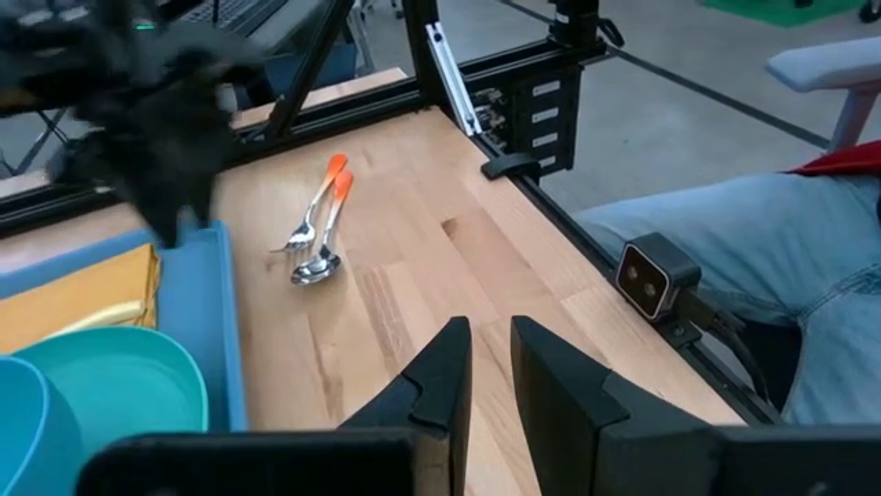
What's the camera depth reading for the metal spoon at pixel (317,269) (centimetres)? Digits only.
39.1

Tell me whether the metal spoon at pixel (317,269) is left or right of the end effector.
left

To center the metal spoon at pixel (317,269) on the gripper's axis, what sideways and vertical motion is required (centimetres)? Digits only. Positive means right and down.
(-12.3, 9.2)

